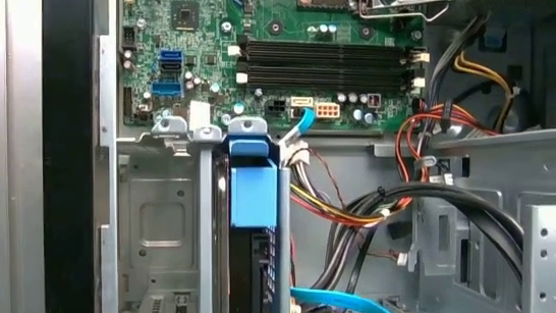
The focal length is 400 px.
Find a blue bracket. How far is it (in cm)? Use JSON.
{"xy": [254, 185], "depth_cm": 18.0}
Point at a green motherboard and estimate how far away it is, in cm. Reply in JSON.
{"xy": [224, 4], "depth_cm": 32.0}
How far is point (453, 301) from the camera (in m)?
0.302
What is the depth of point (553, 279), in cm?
19.1
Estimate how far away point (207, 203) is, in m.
0.184
